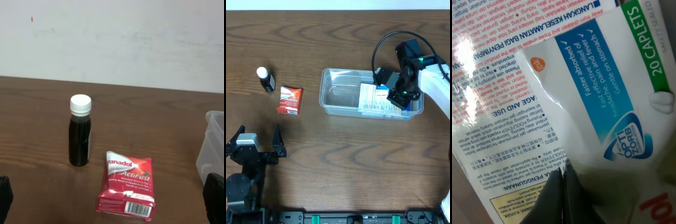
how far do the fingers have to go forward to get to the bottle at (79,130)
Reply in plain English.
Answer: It's 0.180 m.
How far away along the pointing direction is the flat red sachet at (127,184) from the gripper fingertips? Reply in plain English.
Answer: About 0.122 m.
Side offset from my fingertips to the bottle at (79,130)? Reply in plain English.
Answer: Looks like 0.033 m left.
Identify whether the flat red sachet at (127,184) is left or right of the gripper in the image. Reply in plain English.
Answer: The answer is right.
